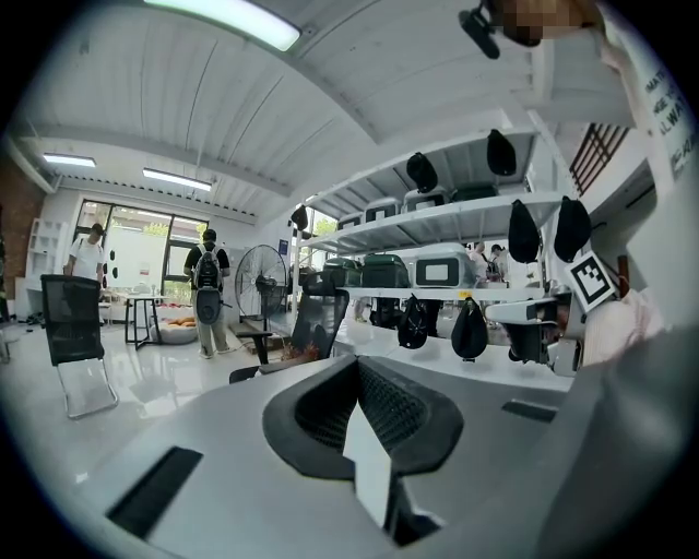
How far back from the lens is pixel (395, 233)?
1.158m

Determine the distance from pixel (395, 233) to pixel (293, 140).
1.948m

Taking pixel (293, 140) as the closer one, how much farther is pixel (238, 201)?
1.420m

